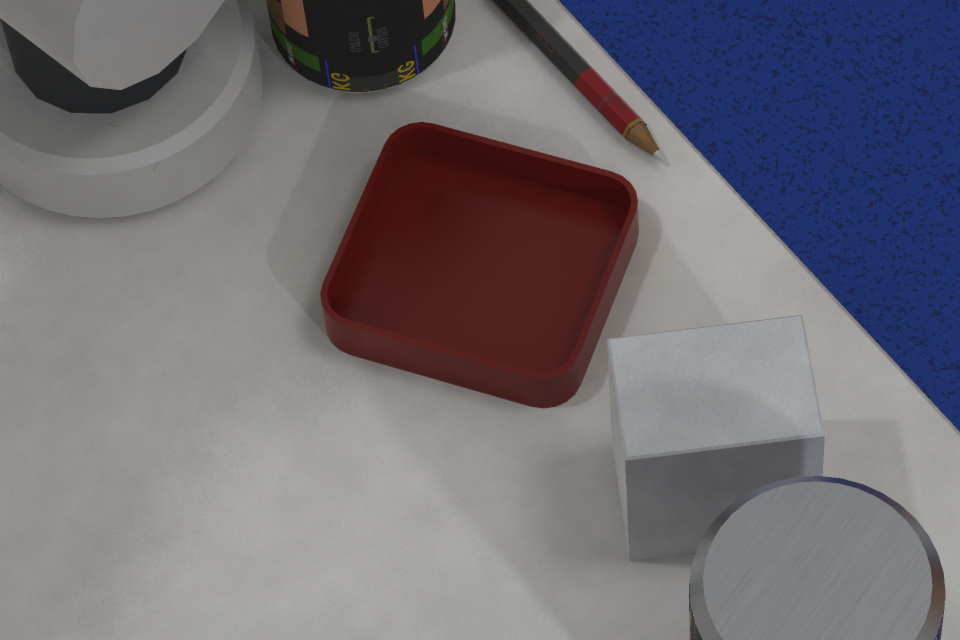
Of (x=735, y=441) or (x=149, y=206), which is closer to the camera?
(x=735, y=441)

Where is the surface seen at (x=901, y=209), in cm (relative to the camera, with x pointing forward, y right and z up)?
(199.0, 23.4, 6.1)

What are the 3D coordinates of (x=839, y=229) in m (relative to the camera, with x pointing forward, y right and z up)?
(1.985, 0.199, 0.050)

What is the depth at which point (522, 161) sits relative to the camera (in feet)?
4.04

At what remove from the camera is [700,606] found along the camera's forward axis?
103.7 centimetres

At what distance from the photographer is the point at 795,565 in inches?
40.94

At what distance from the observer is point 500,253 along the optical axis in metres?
1.23

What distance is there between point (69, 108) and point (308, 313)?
10.8cm

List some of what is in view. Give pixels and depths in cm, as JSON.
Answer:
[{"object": "tray", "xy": [481, 264], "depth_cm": 122.5}]

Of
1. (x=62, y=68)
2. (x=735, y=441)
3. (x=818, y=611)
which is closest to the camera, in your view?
(x=818, y=611)

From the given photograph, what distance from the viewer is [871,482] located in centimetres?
117.7

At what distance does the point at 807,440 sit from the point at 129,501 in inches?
9.14

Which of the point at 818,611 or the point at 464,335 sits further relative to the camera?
the point at 464,335

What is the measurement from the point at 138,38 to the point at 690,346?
0.21 meters

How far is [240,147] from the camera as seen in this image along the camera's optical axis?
4.113ft

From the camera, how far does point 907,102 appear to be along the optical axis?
79.78 inches

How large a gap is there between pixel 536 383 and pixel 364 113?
0.14 metres

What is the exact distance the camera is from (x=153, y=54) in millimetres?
1187
